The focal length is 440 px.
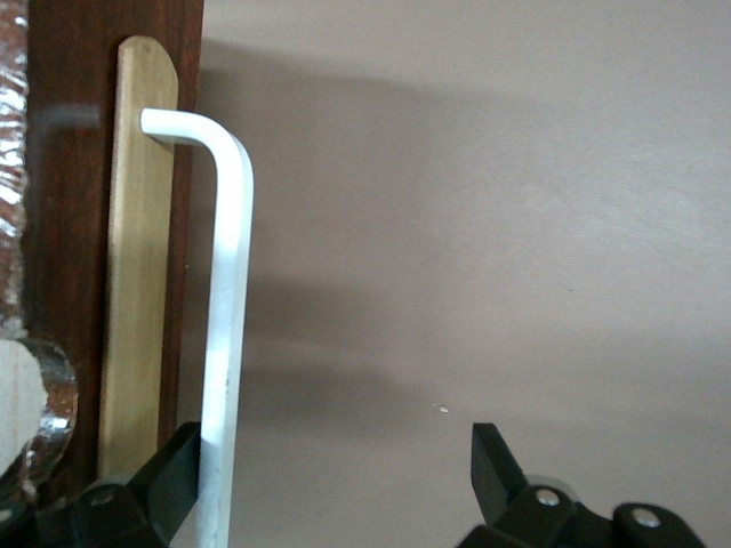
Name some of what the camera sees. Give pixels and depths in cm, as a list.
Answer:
- white handle (225,319): 13.0 cm

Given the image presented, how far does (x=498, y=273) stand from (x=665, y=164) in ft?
0.37

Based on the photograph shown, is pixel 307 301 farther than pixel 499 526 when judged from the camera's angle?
Yes

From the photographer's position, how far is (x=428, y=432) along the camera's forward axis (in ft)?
0.91

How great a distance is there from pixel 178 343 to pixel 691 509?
30.4 cm

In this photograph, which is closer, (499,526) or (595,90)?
(499,526)

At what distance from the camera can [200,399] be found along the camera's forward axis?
29.2cm

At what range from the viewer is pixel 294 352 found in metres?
0.28

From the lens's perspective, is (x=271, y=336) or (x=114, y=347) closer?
(x=114, y=347)

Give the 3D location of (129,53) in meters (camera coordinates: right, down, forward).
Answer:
(-0.071, -0.067, 0.131)

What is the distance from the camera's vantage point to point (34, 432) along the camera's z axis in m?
0.12

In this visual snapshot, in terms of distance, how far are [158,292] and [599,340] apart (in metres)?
0.24

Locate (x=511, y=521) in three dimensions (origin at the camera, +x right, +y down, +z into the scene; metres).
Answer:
(0.030, 0.052, 0.094)

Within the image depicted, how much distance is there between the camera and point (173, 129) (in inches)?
5.23

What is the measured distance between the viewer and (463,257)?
0.27 metres

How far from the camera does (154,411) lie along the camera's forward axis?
0.15m

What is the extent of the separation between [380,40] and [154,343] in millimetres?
218

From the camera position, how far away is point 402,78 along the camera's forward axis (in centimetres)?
26.6
